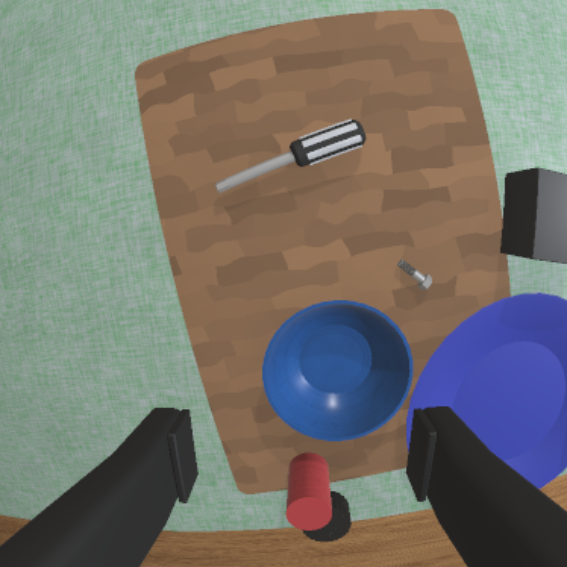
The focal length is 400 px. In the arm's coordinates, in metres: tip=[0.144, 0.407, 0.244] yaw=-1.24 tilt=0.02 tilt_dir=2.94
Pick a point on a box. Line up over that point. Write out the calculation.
Box: at (554, 217)
Going straight down, the gripper lands at: (304, 294)
Gap right in the picture ≈ 0.202 m
Gap up in the picture ≈ 0.077 m
Picture right, in the arm's axes = (cos(yaw), sin(yaw)) = (cos(-1.24), sin(-1.24)) = (0.325, -0.946)
Picture up, in the arm's axes = (-sin(yaw), cos(yaw)) = (0.946, 0.325)
Move = gap right × picture right + gap up × picture up = 0.202 × (0.325, -0.946) + 0.077 × (0.946, 0.325) = (0.138, -0.166) m
Goal = tip + move = (0.144, 0.407) + (0.138, -0.166) = (0.282, 0.241) m
Length of the move = √(0.138² + (-0.166)²) = 0.216 m
Lined up before the move (within 0.02 m)? 0.216 ≥ 0.02, so no
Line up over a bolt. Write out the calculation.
Bolt: at (416, 275)
Going straight down, the gripper lands at: (304, 294)
Gap right in the picture ≈ 0.096 m
Gap up in the picture ≈ 0.019 m
Picture right, in the arm's axes = (cos(yaw), sin(yaw)) = (cos(-1.24), sin(-1.24)) = (0.325, -0.946)
Picture up, in the arm's axes = (-sin(yaw), cos(yaw)) = (0.946, 0.325)
Move = gap right × picture right + gap up × picture up = 0.096 × (0.325, -0.946) + 0.019 × (0.946, 0.325) = (0.049, -0.085) m
Goal = tip + move = (0.144, 0.407) + (0.049, -0.085) = (0.193, 0.322) m
Length of the move = √(0.049² + (-0.085)²) = 0.098 m
Lined up before the move (within 0.02 m)? 0.098 ≥ 0.02, so no
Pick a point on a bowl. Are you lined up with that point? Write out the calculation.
Bowl: at (337, 370)
Going straight down, the gripper lands at: (304, 294)
Gap right in the picture ≈ 0.030 m
Gap up in the picture ≈ -0.070 m
Picture right, in the arm's axes = (cos(yaw), sin(yaw)) = (cos(-1.24), sin(-1.24)) = (0.325, -0.946)
Picture up, in the arm's axes = (-sin(yaw), cos(yaw)) = (0.946, 0.325)
Move = gap right × picture right + gap up × picture up = 0.030 × (0.325, -0.946) + (-0.070) × (0.946, 0.325) = (-0.056, -0.051) m
Goal = tip + move = (0.144, 0.407) + (-0.056, -0.051) = (0.088, 0.356) m
Length of the move = √((-0.056)² + (-0.051)²) = 0.076 m
Lined up (within 0.02 m)? 0.076 ≥ 0.02, so no
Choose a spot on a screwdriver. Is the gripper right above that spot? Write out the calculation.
Screwdriver: at (305, 150)
Going straight down, the gripper lands at: (304, 294)
Gap right in the picture ≈ 0.002 m
Gap up in the picture ≈ 0.120 m
Picture right, in the arm's axes = (cos(yaw), sin(yaw)) = (cos(-1.24), sin(-1.24)) = (0.325, -0.946)
Picture up, in the arm's axes = (-sin(yaw), cos(yaw)) = (0.946, 0.325)
Move = gap right × picture right + gap up × picture up = 0.002 × (0.325, -0.946) + 0.120 × (0.946, 0.325) = (0.114, 0.037) m
Goal = tip + move = (0.144, 0.407) + (0.114, 0.037) = (0.258, 0.444) m
Length of the move = √(0.114² + 0.037²) = 0.120 m
Lined up (within 0.02 m)? 0.120 ≥ 0.02, so no
